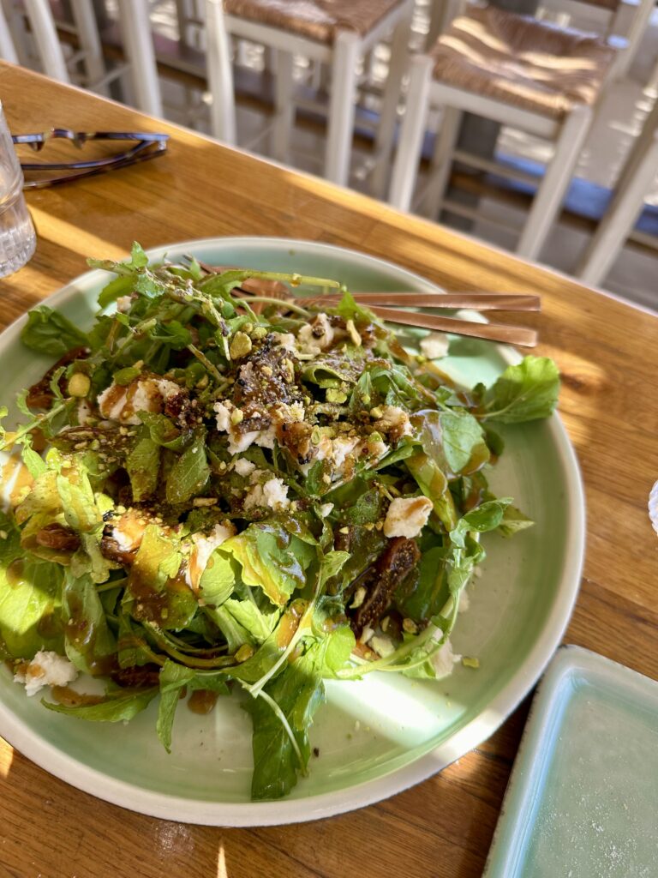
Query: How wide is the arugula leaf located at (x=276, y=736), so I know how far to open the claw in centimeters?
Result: 3 cm.
